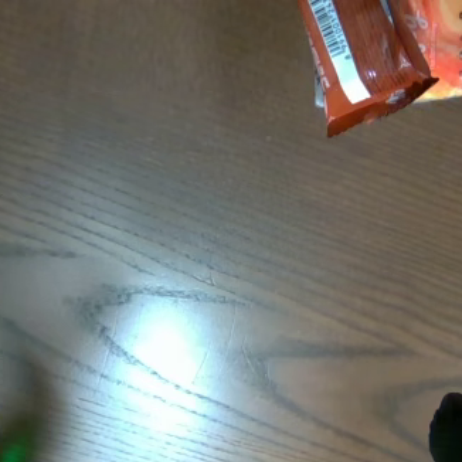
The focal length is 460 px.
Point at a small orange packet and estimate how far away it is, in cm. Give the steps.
Location: (374, 77)
Opposite edges: (316, 68), (418, 45)
Size in the image = √((418 − 316)² + (68 − 45)²) = 105 px
Physical size ≈ 4.4 cm
Distance = focal length × physical size / size in the image = 460 × 4.4 / 105 = 19.3 cm
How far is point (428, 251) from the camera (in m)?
0.278
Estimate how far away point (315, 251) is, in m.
0.278
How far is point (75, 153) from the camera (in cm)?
25.9
